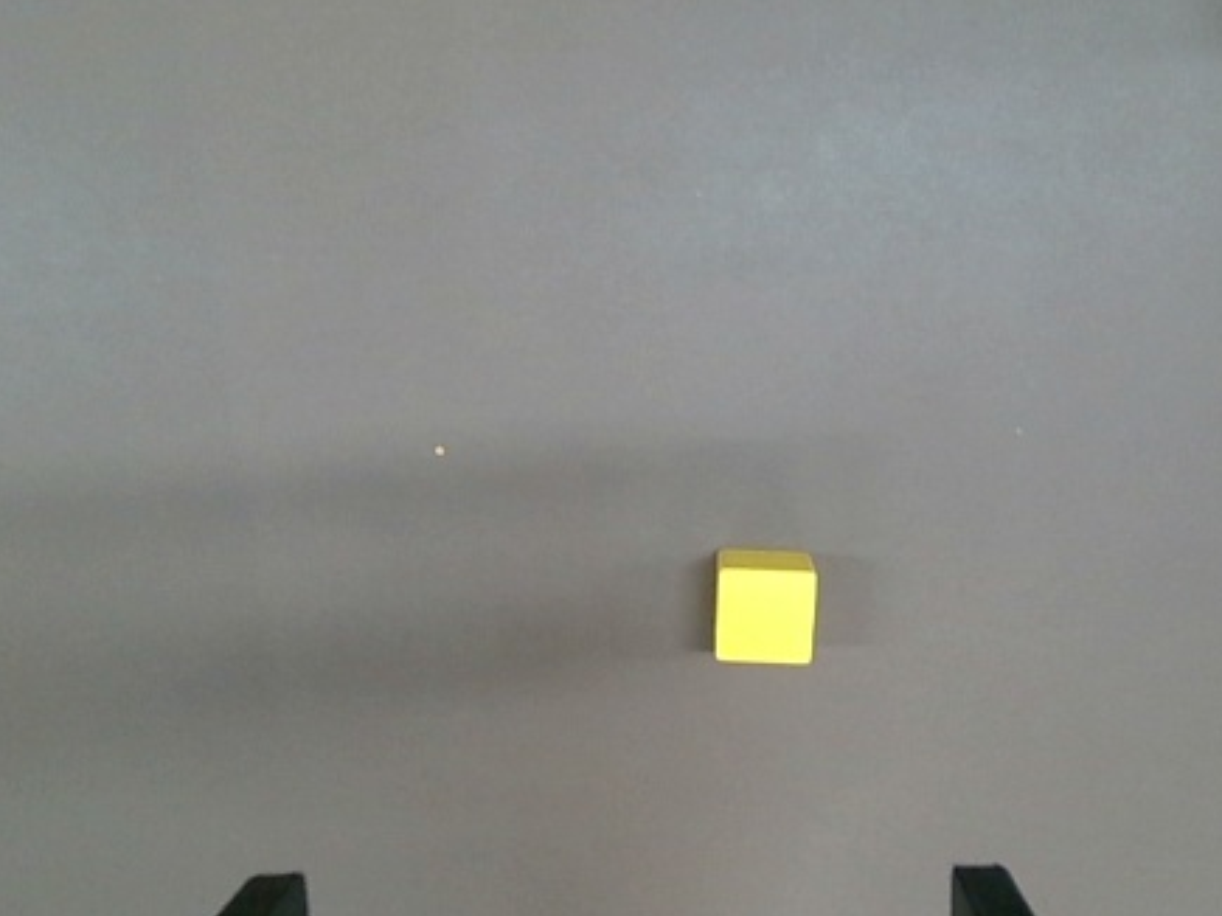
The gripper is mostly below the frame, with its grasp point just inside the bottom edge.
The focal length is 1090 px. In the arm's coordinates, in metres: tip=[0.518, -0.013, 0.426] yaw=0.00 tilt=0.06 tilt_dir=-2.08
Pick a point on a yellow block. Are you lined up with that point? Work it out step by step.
Yellow block: at (762, 585)
Going straight down, the gripper lands at: (699, 471)
Gap right in the image ~ 0.033 m
Gap up in the image ~ -0.051 m
Image right, in the arm's axes = (cos(yaw), sin(yaw)) = (cos(0.00), sin(0.00)) = (1.000, 0.000)
Image up, in the arm's axes = (-sin(yaw), cos(yaw)) = (0.000, 1.000)
Move = gap right * image right + gap up * image up = 0.033 * (1.000, 0.000) + (-0.051) * (0.000, 1.000) = (0.033, -0.051) m
Target = tip + move = (0.518, -0.013) + (0.033, -0.051) = (0.551, -0.064) m
Distance to move = sqrt(0.033**2 + (-0.051)**2) = 0.061 m
Lined up (within 0.02 m)? 0.061 >= 0.02, so no
